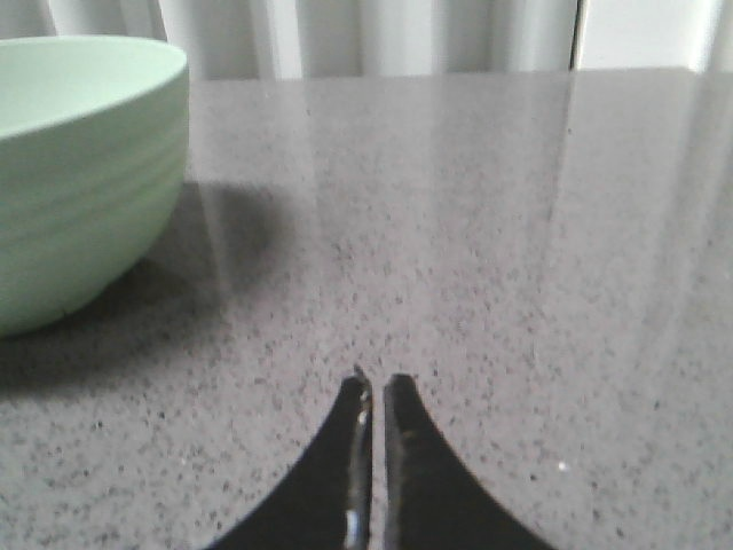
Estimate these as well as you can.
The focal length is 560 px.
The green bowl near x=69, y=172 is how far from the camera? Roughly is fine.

19 cm.

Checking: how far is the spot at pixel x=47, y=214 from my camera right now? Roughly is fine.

19 cm.

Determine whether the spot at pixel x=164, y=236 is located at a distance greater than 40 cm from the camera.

No.

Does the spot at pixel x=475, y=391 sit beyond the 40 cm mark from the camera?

No.

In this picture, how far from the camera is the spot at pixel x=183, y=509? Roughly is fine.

17 cm.

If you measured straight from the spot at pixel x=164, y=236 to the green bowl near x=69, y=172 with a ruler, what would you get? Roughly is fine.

13 cm.

